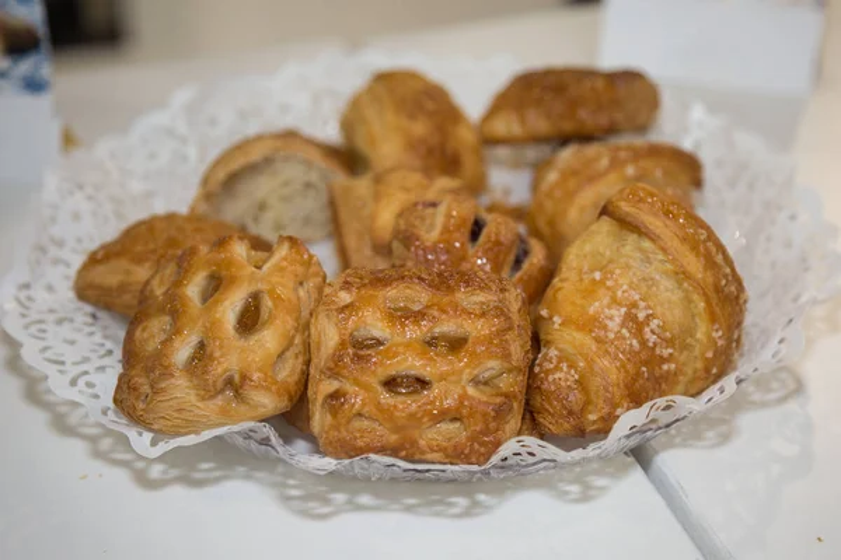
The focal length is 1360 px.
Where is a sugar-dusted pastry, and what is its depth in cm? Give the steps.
Position in the image: (635, 314)
Edge pixels: (551, 431), (700, 219)
Size in the image = √((700 − 551)² + (431 − 219)²) = 259 px
True size ≈ 8.5 cm
Depth = focal length × true size / size in the image = 1360 × 8.5 / 259 = 44.6 cm
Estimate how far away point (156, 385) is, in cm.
42.4
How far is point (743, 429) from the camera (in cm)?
46.8
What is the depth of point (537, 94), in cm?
60.2
